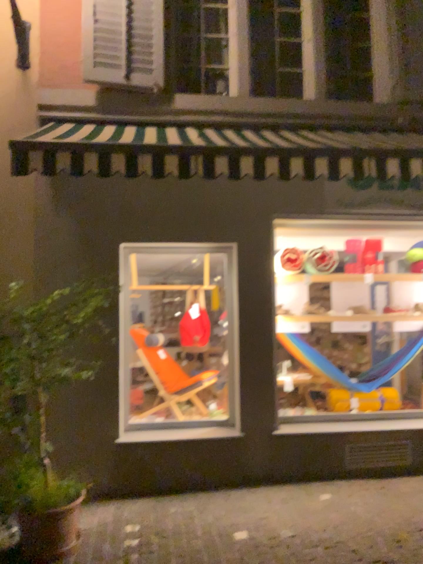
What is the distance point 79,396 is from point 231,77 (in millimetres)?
3282

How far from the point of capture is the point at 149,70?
4.35 metres

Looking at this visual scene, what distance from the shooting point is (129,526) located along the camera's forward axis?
11.4 ft

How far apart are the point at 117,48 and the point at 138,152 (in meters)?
1.66

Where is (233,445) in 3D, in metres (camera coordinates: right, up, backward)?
(0.21, -1.54, -4.31)

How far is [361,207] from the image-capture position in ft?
15.3

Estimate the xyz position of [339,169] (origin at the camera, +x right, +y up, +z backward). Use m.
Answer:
(0.88, 0.72, -3.24)

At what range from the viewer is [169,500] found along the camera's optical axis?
3926mm

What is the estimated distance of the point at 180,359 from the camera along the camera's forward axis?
4.78 meters

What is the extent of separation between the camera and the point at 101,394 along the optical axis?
4.20m

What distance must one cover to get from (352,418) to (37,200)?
351 cm

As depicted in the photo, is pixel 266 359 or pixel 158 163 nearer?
pixel 158 163

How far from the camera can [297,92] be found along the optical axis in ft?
15.6

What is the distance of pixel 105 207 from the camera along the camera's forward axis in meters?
4.32

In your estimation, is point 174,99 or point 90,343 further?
point 174,99

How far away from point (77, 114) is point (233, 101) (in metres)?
1.46

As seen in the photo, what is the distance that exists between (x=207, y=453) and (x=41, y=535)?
5.00 feet

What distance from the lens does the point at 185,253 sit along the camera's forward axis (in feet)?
14.5

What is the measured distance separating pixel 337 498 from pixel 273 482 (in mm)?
603

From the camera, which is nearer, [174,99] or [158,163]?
[158,163]

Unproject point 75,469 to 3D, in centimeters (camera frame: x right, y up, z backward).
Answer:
(-116, -165, -404)
